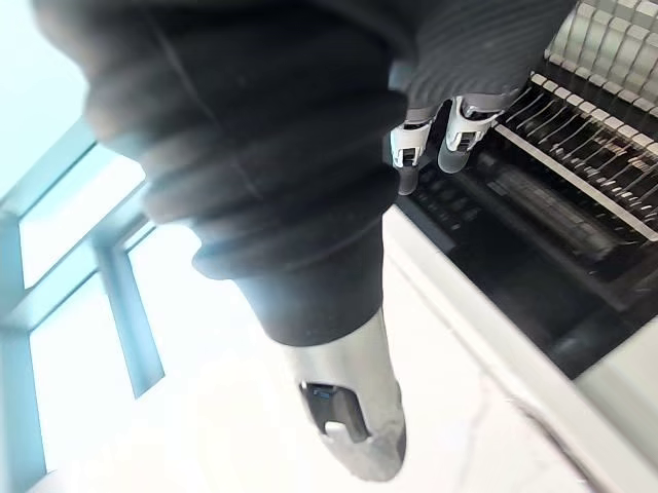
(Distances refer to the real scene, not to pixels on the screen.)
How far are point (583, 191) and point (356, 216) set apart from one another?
21.58 inches

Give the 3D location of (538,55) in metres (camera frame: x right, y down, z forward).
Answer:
(0.055, -0.052, 0.077)

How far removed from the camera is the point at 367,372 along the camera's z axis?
7.3cm

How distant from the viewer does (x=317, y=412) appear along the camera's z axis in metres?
0.074

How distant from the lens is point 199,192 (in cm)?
5.2

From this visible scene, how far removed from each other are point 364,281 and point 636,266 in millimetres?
518

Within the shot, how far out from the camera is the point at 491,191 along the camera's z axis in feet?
1.620

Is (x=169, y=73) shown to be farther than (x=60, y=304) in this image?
No

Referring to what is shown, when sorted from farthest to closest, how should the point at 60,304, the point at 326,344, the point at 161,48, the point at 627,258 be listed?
the point at 60,304
the point at 627,258
the point at 326,344
the point at 161,48

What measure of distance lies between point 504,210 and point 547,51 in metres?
0.301

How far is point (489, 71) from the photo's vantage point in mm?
71

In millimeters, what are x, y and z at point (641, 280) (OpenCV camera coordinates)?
(406, 26, 389)

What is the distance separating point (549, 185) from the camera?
0.468 meters

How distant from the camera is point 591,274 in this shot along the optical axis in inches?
16.19

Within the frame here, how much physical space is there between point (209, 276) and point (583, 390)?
1.527 ft

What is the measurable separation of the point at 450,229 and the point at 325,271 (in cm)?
47.4

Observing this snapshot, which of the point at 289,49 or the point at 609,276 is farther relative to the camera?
the point at 609,276

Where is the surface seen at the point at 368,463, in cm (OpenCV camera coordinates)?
(1.2, 5.0, 7.7)

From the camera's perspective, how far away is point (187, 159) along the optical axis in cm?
5.0

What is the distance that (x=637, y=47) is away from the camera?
0.464m

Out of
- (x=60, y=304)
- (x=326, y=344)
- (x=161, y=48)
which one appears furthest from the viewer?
(x=60, y=304)

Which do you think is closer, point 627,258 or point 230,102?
point 230,102
